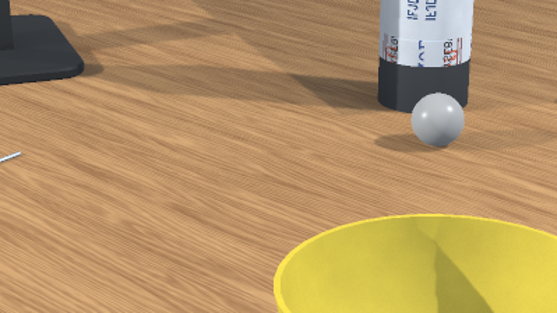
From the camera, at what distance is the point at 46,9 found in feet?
4.225

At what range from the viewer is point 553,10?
127.8cm

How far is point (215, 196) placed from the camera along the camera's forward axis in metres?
0.779

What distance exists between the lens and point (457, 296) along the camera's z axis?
0.587m

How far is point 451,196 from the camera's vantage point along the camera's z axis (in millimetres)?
776

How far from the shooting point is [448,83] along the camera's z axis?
934mm

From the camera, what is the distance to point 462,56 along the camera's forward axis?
0.935 metres

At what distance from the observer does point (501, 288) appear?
0.580 m
